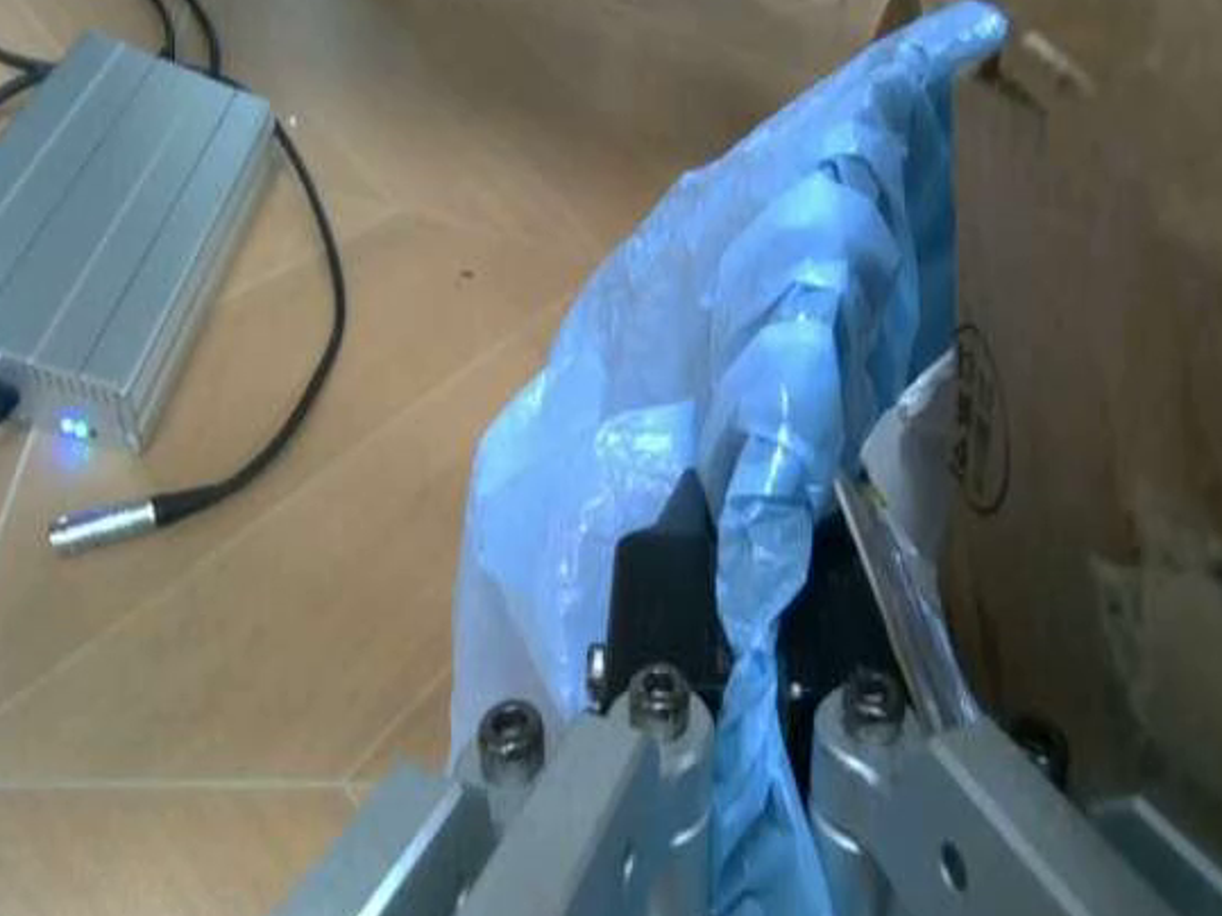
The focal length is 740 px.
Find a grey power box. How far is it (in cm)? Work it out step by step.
Position in the image: (103, 227)
Edge pixels: (18, 375), (168, 63)
Size in pixels = √((168 − 18)² + (375 − 63)²) = 346 px
Actual size ≈ 24.3 cm
Distance from the camera = focal length × actual size / size in pixels = 740 × 24.3 / 346 = 52.0 cm
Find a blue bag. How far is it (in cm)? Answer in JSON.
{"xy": [604, 488], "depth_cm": 14.5}
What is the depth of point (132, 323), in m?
0.46
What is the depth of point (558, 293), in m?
0.67
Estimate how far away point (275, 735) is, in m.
0.42
